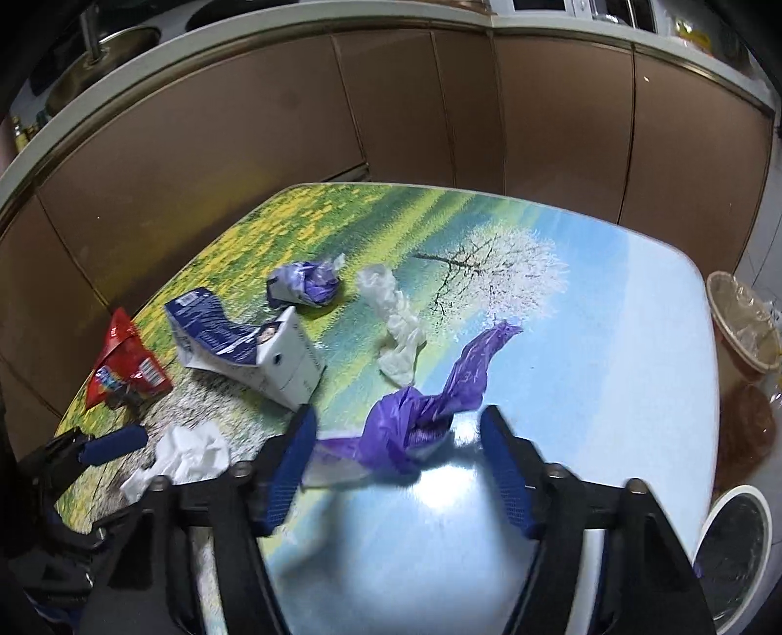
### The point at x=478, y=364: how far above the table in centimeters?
Relative to the table, the height of the point at x=478, y=364 is 5.4 cm.

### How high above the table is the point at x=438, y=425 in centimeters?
The point at x=438, y=425 is 2.7 cm above the table.

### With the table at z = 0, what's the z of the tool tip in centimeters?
The tool tip's height over the table is 2.4 cm.

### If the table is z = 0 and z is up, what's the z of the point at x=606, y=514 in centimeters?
The point at x=606, y=514 is 5.8 cm above the table.

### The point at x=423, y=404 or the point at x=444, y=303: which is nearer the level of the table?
The one that's lower is the point at x=444, y=303.

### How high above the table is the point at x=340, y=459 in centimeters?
Measured up from the table, the point at x=340, y=459 is at 2.2 cm.

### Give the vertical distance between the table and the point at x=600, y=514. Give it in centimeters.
Relative to the table, the height of the point at x=600, y=514 is 5.9 cm.

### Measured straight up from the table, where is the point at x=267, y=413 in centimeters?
Relative to the table, the height of the point at x=267, y=413 is 0.0 cm.

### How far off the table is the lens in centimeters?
The camera is 14.4 cm above the table.

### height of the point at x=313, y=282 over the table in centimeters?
The point at x=313, y=282 is 2.3 cm above the table.

